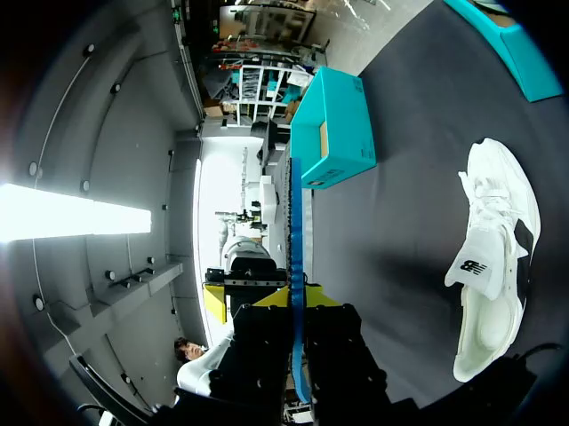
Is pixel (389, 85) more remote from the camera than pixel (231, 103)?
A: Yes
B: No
B

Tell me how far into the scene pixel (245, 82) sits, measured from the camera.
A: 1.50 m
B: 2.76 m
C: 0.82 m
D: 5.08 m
B

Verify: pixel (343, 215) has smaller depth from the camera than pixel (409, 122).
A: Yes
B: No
B

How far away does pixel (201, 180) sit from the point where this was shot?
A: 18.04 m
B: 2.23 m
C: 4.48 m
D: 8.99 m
C

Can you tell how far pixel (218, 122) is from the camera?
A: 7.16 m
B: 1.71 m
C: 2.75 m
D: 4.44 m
D

